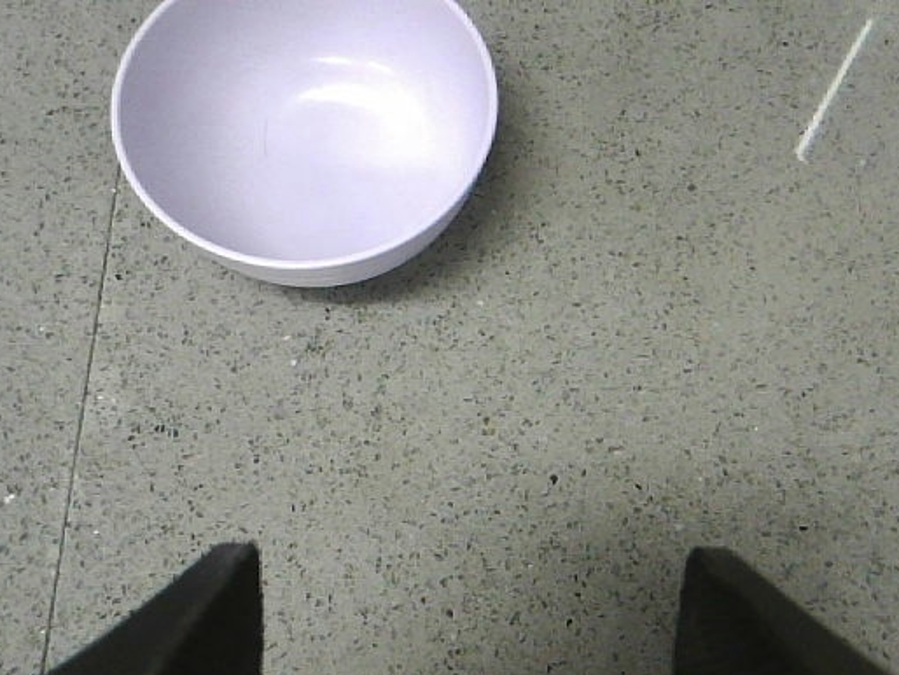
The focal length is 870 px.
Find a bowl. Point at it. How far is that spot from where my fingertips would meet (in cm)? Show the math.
Where the fingertips would meet: at (476, 609), depth ~ 12.0 cm
Bowl: at (301, 133), depth ~ 35.0 cm
Ahead = object depth - fingertip depth = 35.0 - 12.0 = 23.0 cm
Right of the fingertips ~ -7.0 cm
Down from the fingertips ~ -13.4 cm
Total distance = sqrt(ahead**2 + right**2 + down**2) = sqrt(23.0**2 + (-7.0)**2 + (-13.4)**2) = 27.5 cm
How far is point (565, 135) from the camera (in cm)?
36.6
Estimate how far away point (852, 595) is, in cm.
30.6
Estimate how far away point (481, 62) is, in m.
0.306
